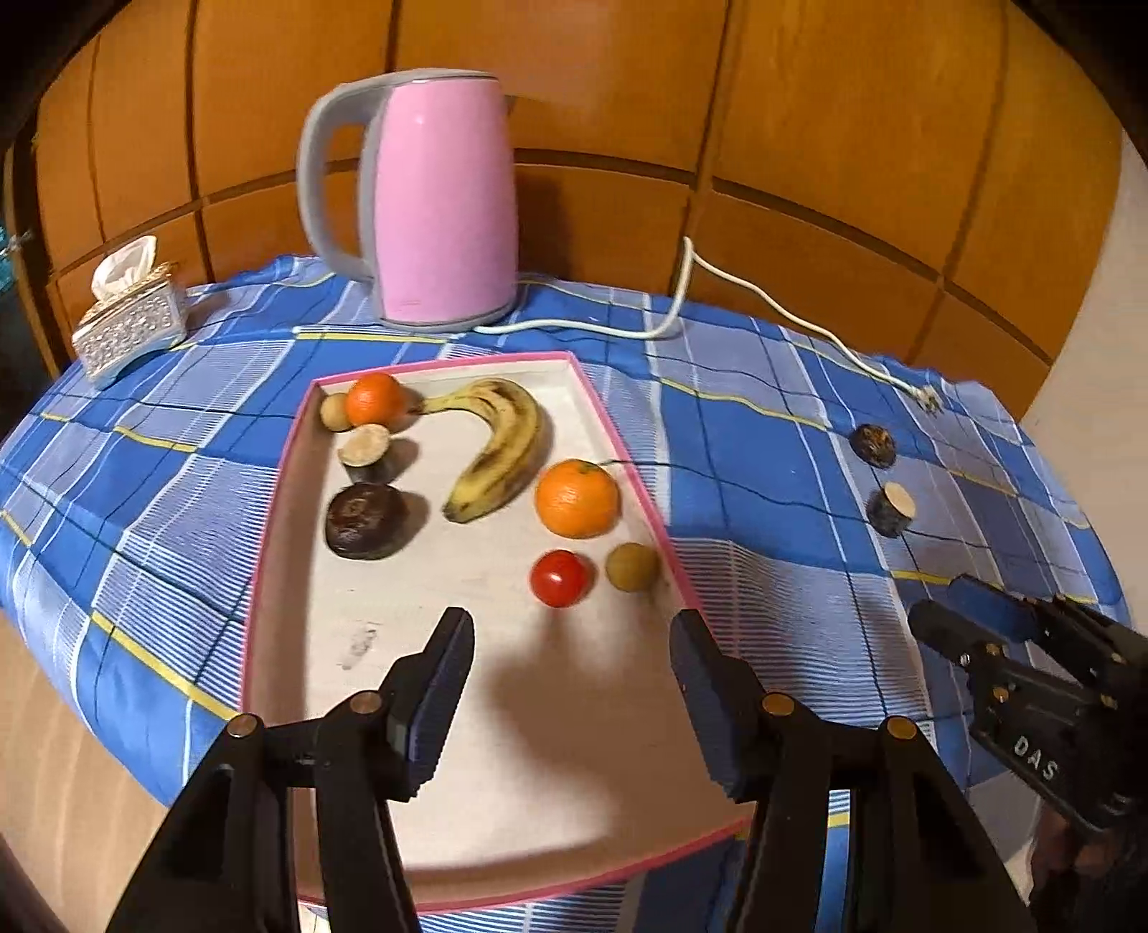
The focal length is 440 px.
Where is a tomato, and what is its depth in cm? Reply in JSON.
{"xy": [558, 578], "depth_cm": 18.5}
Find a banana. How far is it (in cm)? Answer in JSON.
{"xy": [503, 445], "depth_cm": 23.1}
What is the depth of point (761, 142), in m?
0.34
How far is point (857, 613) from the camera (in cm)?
21.5
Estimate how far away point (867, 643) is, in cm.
20.1
